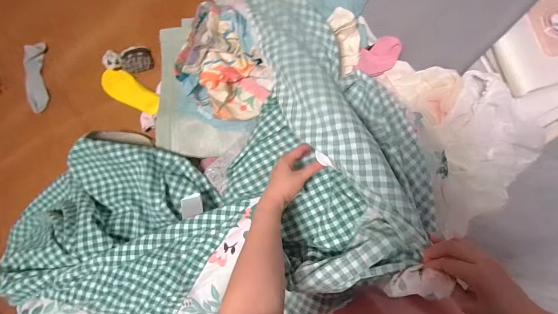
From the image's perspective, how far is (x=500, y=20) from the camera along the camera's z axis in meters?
0.552

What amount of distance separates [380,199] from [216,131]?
468 millimetres

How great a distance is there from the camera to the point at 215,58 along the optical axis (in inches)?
27.45

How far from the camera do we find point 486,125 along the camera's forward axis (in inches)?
24.12

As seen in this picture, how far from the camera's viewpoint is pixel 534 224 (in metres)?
1.184

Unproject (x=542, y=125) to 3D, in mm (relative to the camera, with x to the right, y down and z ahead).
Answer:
(544, -65, 617)

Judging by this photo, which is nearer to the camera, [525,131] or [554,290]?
[525,131]

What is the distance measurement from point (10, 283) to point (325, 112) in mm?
716

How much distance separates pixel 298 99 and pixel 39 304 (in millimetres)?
704

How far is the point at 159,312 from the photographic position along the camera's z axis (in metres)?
0.631

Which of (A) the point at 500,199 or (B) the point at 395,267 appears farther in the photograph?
(A) the point at 500,199

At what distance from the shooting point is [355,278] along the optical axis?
18.92 inches

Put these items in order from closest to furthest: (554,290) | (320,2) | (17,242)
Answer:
1. (320,2)
2. (17,242)
3. (554,290)

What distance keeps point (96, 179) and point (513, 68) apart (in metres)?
0.941

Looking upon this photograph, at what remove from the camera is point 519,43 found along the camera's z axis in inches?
22.19

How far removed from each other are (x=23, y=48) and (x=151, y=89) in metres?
0.367

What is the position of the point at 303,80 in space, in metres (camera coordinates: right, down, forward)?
(0.045, -0.138, 0.541)

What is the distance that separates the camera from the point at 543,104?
0.588 meters

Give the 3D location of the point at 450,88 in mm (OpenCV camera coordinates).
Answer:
(357, -143, 622)

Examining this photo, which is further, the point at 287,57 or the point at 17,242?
the point at 17,242

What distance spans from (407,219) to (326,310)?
335 millimetres

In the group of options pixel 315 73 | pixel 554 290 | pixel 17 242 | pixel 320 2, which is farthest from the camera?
pixel 554 290

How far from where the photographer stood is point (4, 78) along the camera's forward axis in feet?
2.911
